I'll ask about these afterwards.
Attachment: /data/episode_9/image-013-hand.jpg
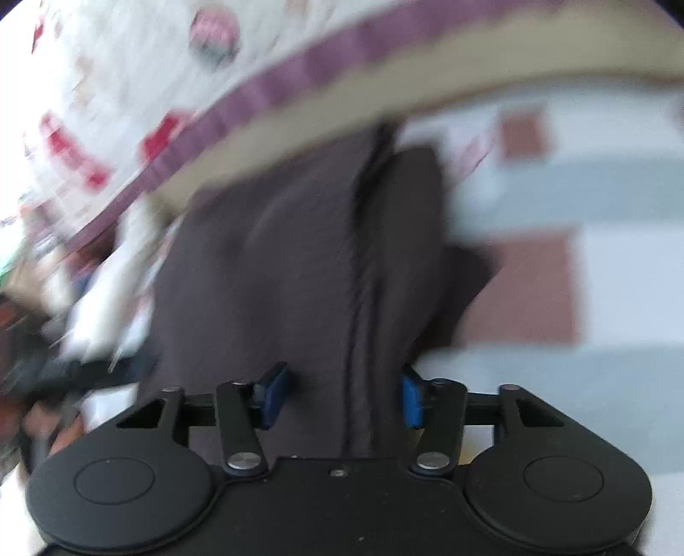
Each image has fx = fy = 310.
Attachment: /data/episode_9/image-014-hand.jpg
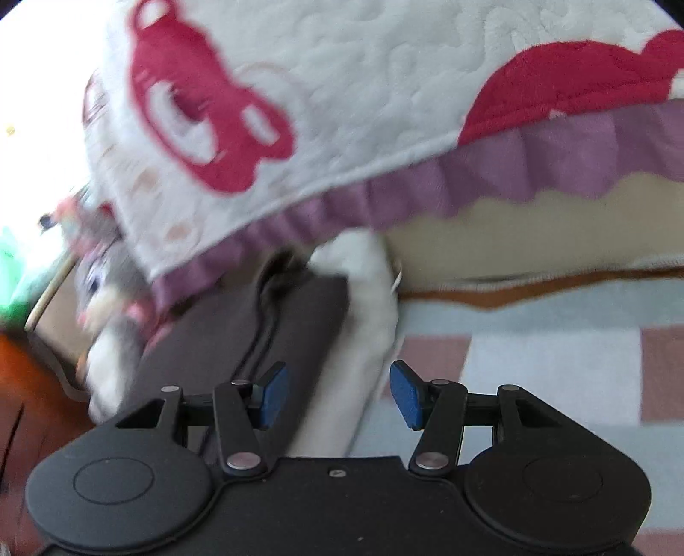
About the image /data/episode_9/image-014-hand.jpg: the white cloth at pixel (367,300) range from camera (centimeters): 24
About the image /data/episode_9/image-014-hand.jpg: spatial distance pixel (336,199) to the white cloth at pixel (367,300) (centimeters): 8
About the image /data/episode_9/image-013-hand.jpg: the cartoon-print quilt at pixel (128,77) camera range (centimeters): 27
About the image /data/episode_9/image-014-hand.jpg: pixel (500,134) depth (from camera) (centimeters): 15
